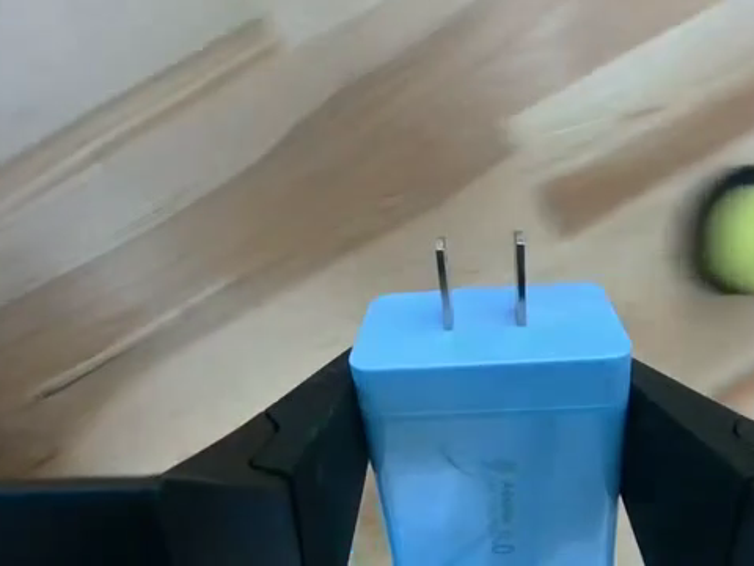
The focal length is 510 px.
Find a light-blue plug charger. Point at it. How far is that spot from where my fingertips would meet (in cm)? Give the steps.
Where the fingertips would meet: pixel (479, 376), depth ~ 11.0 cm
Light-blue plug charger: pixel (494, 400), depth ~ 8.2 cm
Ahead = object depth - fingertip depth = 8.2 - 11.0 = -2.8 cm
Right of the fingertips ~ 0.0 cm
Down from the fingertips ~ -0.1 cm
Straight-line distance = sqrt(ahead**2 + right**2 + down**2) = sqrt((-2.8)**2 + 0.0**2 + (-0.1)**2) = 2.8 cm
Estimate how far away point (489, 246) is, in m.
0.165
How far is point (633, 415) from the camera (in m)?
0.083
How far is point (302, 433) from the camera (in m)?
0.068
